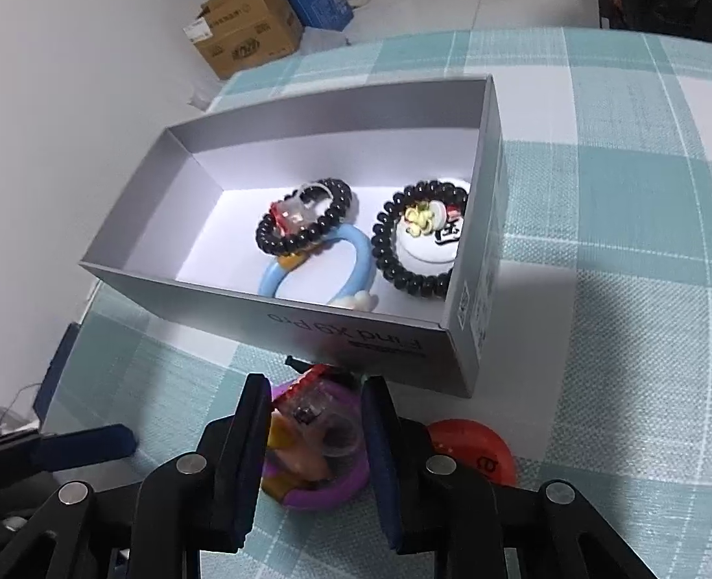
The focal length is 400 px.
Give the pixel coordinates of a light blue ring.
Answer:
(353, 257)

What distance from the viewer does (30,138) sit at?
64.9 centimetres

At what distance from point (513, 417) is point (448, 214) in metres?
0.085

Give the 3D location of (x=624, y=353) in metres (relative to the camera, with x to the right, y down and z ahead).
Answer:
(0.097, 0.023, 0.119)

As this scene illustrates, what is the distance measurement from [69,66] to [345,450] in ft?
3.489

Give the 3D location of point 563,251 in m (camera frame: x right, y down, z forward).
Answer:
(0.085, -0.015, 0.147)

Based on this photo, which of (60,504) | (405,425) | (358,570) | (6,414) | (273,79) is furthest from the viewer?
(6,414)

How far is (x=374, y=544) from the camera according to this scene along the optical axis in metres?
0.120

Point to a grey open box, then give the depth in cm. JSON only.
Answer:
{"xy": [366, 341], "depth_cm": 11.0}

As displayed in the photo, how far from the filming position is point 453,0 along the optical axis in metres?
1.066

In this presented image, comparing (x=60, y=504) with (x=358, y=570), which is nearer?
(x=60, y=504)

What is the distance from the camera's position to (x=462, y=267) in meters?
0.091

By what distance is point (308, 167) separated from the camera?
0.201 metres

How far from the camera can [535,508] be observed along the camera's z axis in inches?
2.61

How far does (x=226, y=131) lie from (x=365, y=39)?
1.162 metres

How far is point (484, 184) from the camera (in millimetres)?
109

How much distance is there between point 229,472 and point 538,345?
11.2cm

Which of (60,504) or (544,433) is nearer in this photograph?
(60,504)

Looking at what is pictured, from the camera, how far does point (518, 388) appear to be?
0.130 m
